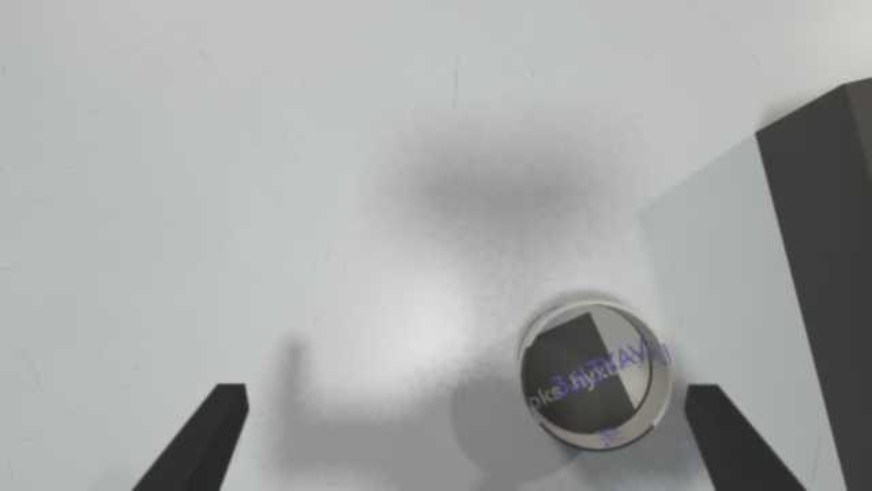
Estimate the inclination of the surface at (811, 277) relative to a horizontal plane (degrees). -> 90
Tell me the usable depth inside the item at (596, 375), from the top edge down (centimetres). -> 2.0
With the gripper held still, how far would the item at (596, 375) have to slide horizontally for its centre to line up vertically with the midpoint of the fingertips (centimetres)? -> 3.7
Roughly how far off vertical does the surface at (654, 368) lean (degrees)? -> 3
